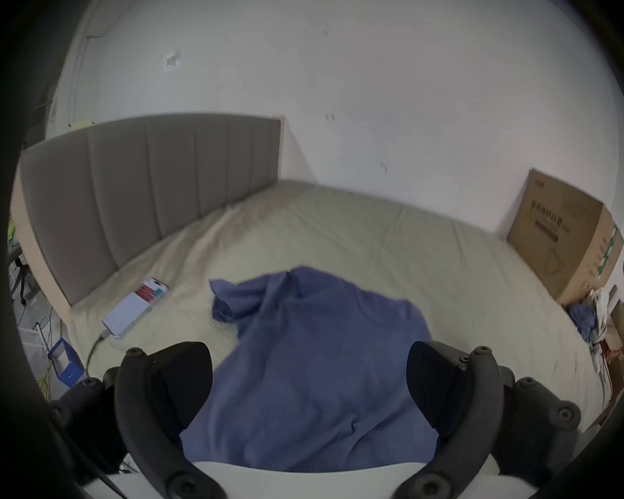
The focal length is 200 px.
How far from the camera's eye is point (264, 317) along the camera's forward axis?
0.968ft

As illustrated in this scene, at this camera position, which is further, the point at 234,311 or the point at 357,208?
the point at 357,208

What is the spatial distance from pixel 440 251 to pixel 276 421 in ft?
2.103

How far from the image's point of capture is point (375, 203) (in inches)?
34.92

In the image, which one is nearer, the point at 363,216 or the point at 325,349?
the point at 325,349

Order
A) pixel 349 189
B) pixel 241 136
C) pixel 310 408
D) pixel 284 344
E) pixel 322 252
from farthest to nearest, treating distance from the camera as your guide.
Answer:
1. pixel 349 189
2. pixel 241 136
3. pixel 322 252
4. pixel 284 344
5. pixel 310 408

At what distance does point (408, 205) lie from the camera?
94.9 centimetres

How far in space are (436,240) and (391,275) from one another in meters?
0.346

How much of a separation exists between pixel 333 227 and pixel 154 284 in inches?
19.99

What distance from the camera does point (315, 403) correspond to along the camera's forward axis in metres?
0.204

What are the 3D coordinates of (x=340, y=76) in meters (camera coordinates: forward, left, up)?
(0.780, -0.151, 0.903)

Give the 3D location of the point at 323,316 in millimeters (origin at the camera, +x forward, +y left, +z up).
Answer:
(331, -20, -115)

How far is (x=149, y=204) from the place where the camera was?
1.290 feet

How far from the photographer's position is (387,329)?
31.4 centimetres

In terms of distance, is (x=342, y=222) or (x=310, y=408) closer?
(x=310, y=408)

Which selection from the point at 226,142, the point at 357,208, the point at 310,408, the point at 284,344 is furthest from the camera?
the point at 357,208

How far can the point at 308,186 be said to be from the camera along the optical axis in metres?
1.008

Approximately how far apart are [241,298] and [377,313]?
9.60 inches

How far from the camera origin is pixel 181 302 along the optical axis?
311 mm

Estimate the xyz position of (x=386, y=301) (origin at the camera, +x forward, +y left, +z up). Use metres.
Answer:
(0.371, -0.148, -0.104)

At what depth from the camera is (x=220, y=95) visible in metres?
0.971

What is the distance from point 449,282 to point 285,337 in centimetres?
43.4

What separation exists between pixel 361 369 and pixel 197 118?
722 mm
